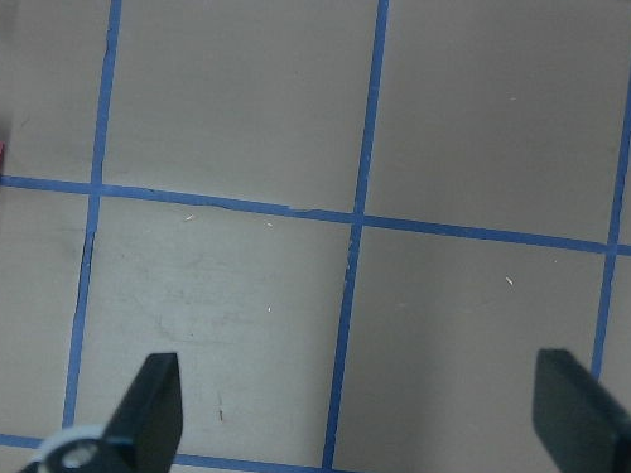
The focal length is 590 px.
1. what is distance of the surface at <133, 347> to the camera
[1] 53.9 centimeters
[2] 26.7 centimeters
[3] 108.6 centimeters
1
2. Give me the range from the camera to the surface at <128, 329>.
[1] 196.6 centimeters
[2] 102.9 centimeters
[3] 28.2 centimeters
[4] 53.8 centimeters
4
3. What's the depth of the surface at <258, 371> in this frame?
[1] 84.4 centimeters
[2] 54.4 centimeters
2
